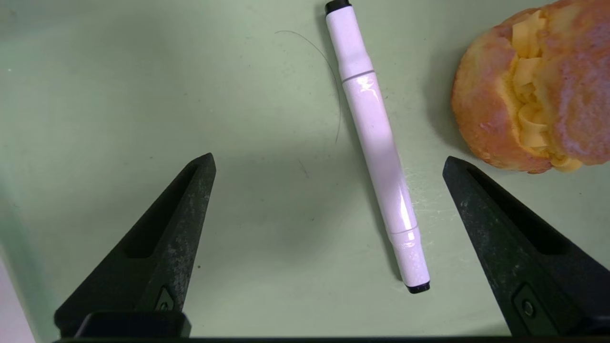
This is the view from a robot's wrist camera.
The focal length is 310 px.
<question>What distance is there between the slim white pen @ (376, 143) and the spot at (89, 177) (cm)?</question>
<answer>15.3 centimeters.</answer>
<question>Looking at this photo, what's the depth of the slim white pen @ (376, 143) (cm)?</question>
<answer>15.2 centimeters.</answer>
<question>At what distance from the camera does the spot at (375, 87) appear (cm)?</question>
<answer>14.9 centimeters.</answer>
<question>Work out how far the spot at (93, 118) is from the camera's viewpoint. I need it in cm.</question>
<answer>16.1 centimeters.</answer>
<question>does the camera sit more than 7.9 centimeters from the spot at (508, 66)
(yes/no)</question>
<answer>Yes.</answer>
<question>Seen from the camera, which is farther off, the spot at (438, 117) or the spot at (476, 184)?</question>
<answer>The spot at (438, 117).</answer>
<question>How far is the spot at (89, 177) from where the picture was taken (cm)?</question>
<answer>16.4 centimeters.</answer>
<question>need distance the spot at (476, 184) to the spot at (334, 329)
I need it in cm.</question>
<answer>12.1 centimeters.</answer>
